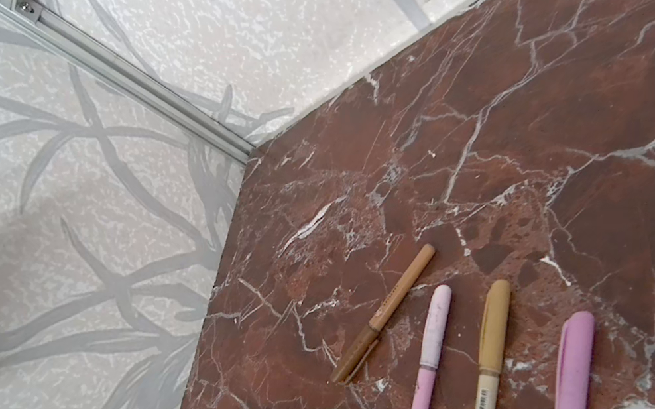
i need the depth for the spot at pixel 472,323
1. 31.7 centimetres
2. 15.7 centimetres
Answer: 1
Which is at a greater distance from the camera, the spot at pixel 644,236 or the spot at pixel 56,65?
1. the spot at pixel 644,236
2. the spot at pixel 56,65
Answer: 2
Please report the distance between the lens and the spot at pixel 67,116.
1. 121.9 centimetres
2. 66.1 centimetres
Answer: 2
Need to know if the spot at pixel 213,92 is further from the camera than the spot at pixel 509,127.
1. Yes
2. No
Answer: 1
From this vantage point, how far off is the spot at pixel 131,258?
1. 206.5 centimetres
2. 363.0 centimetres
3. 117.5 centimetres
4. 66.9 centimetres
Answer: 4
